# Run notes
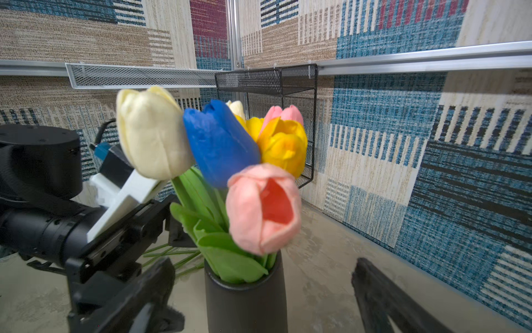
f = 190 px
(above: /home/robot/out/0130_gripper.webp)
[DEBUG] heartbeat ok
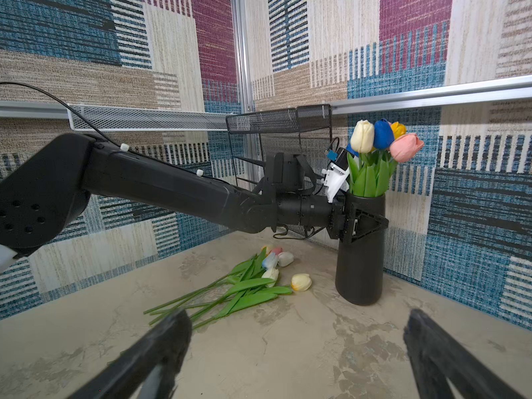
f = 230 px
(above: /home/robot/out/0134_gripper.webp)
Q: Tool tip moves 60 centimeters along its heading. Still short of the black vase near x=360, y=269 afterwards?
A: No.
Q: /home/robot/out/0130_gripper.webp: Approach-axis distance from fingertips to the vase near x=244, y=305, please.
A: 2.5 centimeters.
